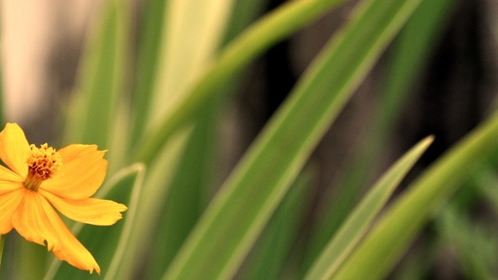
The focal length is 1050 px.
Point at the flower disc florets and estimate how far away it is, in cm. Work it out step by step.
Position in the image: (41, 165)
Edge pixels: (29, 188), (50, 148)
Span in pixels = sqrt((50 - 29)**2 + (188 - 148)**2) = 45 px
True span ~ 1.4 cm
Depth = focal length * true span / span in pixels = 1050 * 1.4 / 45 = 32.7 cm
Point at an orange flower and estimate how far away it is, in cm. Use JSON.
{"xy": [30, 190], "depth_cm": 30.2}
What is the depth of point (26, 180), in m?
0.308
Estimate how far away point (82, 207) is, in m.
0.299
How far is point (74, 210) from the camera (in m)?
0.295
